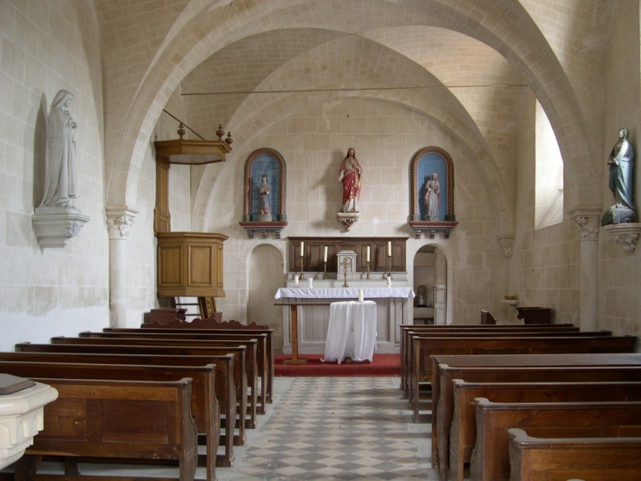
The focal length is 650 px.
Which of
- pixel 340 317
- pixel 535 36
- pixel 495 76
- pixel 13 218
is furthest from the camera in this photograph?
pixel 495 76

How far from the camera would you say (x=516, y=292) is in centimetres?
1373

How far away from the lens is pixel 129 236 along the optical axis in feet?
33.3

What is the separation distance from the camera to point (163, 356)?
5700mm

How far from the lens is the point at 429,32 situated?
40.1ft

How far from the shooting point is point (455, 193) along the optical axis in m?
14.8

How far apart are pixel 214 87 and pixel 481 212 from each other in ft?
21.2

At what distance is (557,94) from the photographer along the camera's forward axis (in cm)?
934

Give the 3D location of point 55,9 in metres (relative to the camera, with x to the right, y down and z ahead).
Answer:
(-3.30, -2.88, 8.12)

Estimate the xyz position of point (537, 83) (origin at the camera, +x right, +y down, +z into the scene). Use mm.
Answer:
(3181, -2305, 9537)

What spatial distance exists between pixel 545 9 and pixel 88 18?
6.31 meters

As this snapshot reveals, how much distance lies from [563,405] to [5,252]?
5672 millimetres

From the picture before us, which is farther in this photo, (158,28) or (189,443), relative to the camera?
(158,28)

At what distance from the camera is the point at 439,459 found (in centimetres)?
521

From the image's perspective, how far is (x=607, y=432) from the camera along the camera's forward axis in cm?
385

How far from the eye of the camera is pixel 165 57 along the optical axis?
9.97 m

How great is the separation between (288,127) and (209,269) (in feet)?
16.1

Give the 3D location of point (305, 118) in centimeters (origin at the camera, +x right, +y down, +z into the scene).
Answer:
(-34, -280, 1494)

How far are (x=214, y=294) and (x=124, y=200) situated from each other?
2478 millimetres

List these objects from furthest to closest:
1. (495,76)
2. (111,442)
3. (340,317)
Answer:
(495,76) > (340,317) > (111,442)

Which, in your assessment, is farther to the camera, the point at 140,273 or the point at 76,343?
the point at 140,273

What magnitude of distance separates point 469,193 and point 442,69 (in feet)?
10.0
